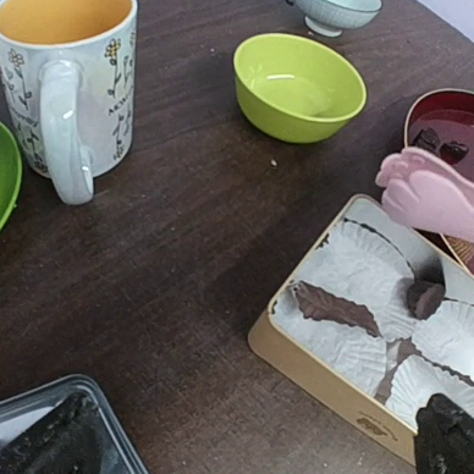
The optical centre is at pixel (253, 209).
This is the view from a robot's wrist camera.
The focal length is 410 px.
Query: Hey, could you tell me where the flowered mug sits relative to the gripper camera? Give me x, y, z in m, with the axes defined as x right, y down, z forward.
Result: (-0.094, -0.076, 0.190)
